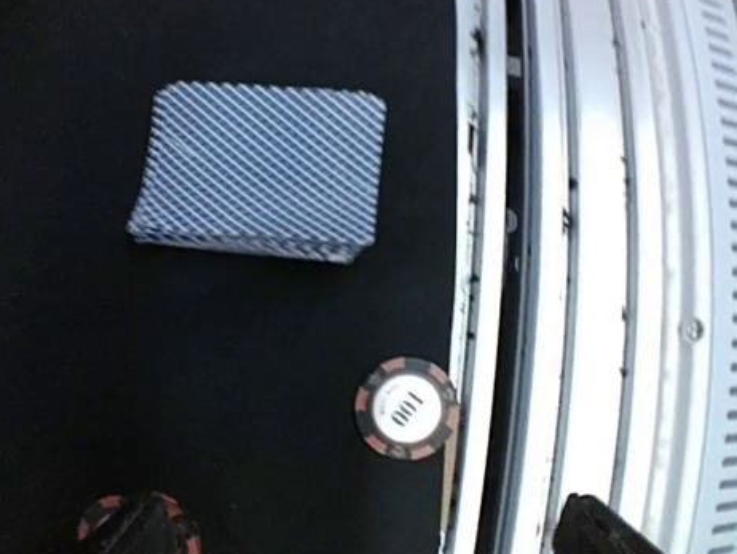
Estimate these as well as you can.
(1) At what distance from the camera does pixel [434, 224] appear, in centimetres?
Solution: Approximately 21.4 cm
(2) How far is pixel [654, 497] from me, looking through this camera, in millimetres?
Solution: Approximately 201 mm
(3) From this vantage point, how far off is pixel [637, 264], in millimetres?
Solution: Approximately 215 mm
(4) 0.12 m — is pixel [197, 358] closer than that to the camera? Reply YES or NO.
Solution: NO
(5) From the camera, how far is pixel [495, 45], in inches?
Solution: Approximately 8.9 in
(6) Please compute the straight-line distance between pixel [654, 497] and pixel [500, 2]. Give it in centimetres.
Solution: Approximately 23.6 cm
